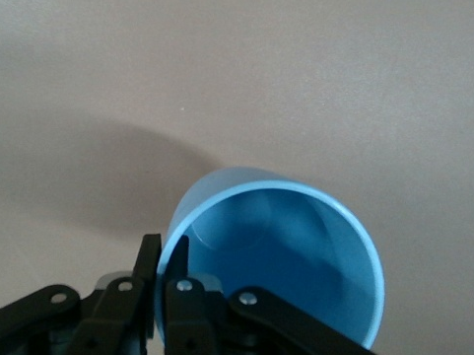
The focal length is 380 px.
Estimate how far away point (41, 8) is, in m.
0.240
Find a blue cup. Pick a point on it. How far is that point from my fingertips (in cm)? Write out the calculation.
Where the fingertips would meet: at (164, 273), depth ≈ 16.4 cm
Blue cup: at (284, 262), depth ≈ 20.0 cm
Ahead = object depth − fingertip depth = 20.0 − 16.4 = 3.6 cm
Right of the fingertips ≈ 6.1 cm
Down from the fingertips ≈ 0.8 cm
Straight-line distance = √(ahead² + right² + down²) = √(3.6² + 6.1² + 0.8²) = 7.1 cm
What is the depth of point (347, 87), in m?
0.252
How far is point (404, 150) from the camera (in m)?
0.259
